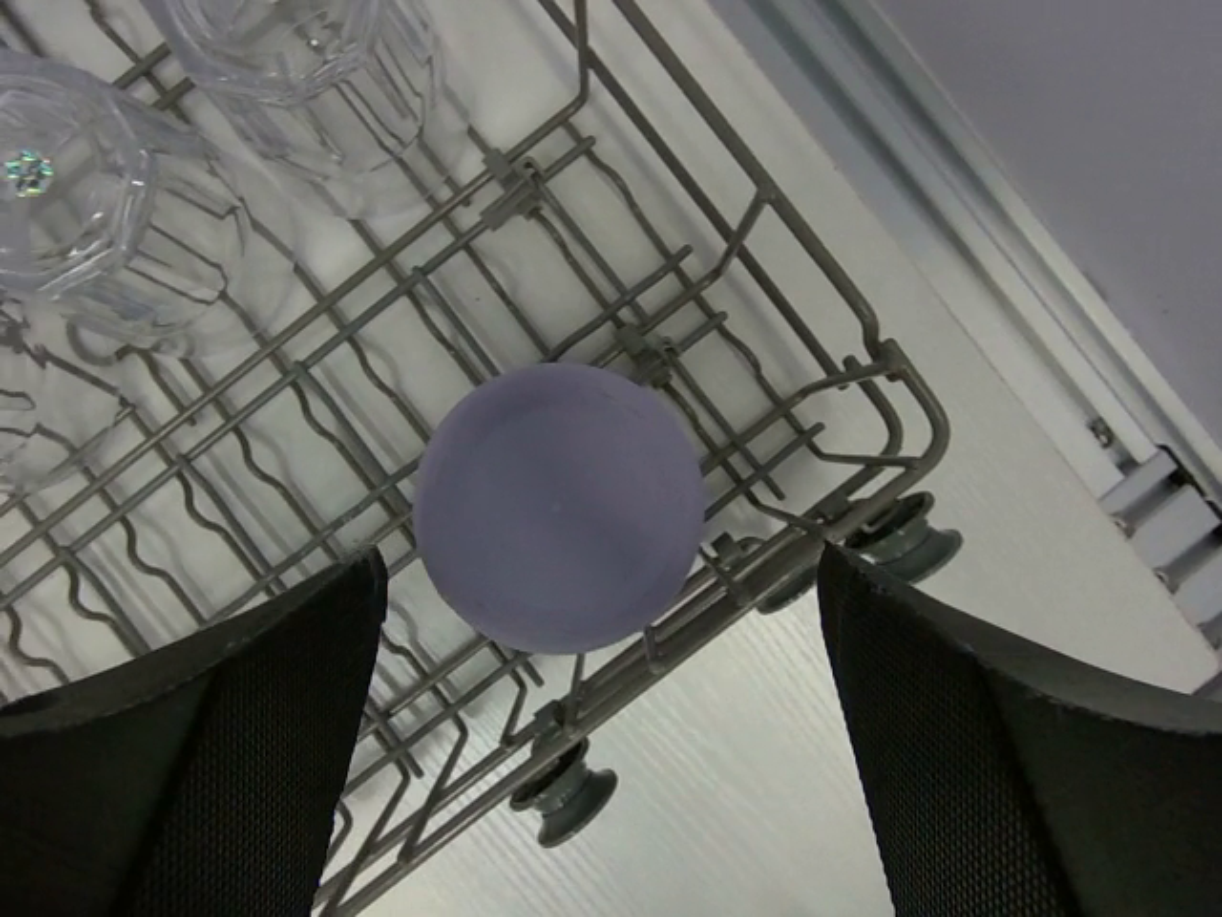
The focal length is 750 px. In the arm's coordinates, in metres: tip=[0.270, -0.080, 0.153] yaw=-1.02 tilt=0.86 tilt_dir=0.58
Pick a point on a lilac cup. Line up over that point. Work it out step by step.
Lilac cup: at (556, 505)
Where the gripper would land: (598, 562)
Error right in the image ~ -0.009 m
Error up in the image ~ 0.012 m
Image right, in the arm's axes = (cos(yaw), sin(yaw)) = (cos(-1.02), sin(-1.02)) = (0.523, -0.852)
Image up, in the arm's axes = (-sin(yaw), cos(yaw)) = (0.852, 0.523)
Move = error right * image right + error up * image up = -0.009 * (0.523, -0.852) + 0.012 * (0.852, 0.523) = (0.006, 0.014) m
Target = tip + move = (0.270, -0.080) + (0.006, 0.014) = (0.276, -0.066) m
Length of the move = sqrt(0.006**2 + 0.014**2) = 0.015 m
Lined up before moving (within 0.02 m)? 0.015 < 0.02, so yes
